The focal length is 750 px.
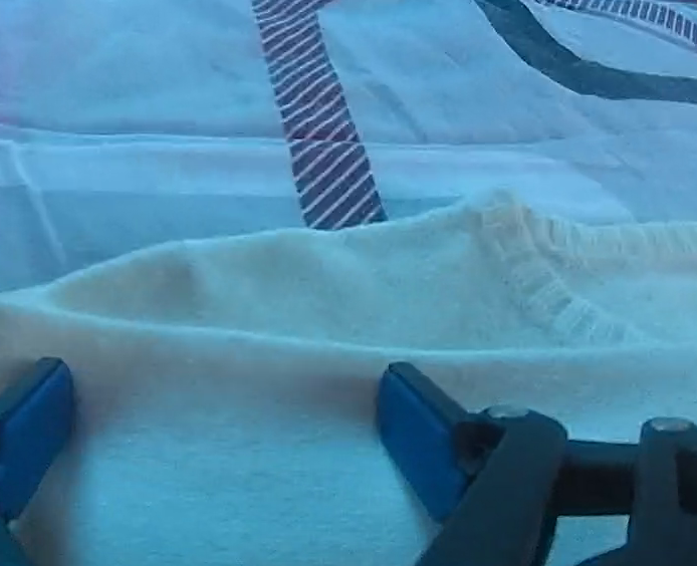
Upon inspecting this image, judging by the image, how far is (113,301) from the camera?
6.75 inches

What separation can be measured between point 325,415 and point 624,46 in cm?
26.2

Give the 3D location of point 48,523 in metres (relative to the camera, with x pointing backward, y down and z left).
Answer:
(-0.130, 0.047, 0.055)

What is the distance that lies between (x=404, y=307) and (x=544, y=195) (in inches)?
3.19

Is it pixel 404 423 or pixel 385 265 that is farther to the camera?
pixel 385 265

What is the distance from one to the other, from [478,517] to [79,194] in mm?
160

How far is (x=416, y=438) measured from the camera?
5.18 inches

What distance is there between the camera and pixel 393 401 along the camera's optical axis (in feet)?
0.477

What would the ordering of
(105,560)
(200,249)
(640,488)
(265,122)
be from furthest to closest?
(265,122) > (200,249) > (105,560) > (640,488)

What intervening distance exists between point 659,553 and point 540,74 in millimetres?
261

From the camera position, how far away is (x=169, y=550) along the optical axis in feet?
0.435

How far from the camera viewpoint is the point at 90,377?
15.0 cm

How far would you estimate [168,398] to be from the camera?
0.154 metres

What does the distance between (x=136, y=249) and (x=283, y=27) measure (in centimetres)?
14.2

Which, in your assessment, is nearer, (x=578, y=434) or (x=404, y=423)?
(x=404, y=423)

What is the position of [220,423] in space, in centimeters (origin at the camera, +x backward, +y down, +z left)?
(-15.4, 3.0, 2.6)

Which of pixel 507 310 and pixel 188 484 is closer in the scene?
pixel 188 484

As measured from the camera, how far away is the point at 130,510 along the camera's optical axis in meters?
0.137

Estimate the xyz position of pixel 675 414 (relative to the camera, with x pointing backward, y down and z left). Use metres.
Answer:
(-0.179, 0.035, -0.085)

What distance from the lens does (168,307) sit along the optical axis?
0.573ft

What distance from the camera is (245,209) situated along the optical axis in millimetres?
213

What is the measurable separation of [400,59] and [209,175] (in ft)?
0.359

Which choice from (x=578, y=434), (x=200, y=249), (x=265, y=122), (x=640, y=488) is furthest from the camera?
(x=265, y=122)
